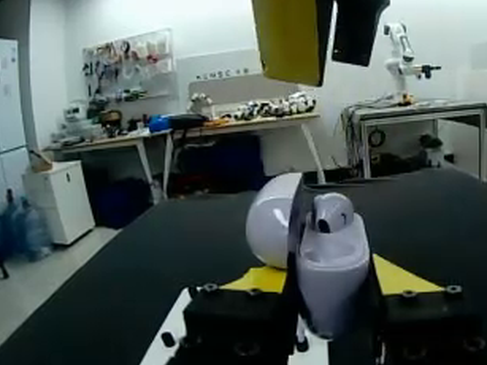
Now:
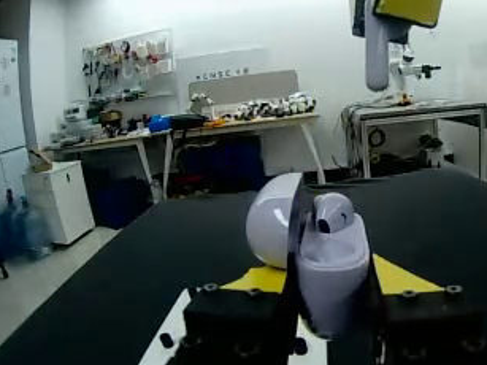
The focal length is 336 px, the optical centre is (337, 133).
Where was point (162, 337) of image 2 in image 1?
[163, 336]
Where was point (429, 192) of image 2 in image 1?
[429, 192]
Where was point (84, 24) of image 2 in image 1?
[85, 24]
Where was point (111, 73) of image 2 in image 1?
[112, 73]
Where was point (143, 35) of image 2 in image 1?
[143, 35]
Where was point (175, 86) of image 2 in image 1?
[175, 86]
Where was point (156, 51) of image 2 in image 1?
[156, 51]
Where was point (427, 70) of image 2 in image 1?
[427, 70]
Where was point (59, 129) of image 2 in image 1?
[59, 129]
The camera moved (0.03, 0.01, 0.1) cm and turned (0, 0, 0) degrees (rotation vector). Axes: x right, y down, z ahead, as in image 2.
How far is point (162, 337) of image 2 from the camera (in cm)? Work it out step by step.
In image 1: (163, 336)
Lens distortion: too large to triangulate
Depth ≈ 22.3 cm
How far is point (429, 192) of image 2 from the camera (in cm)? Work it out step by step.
In image 1: (429, 192)
Lens distortion: small
Without the rotation = (429, 192) rotated by (0, 0, 0) degrees = (429, 192)
Disparity in x = 429 − 429 = 0 px, too small to triangulate
Depth ≈ 60.2 cm
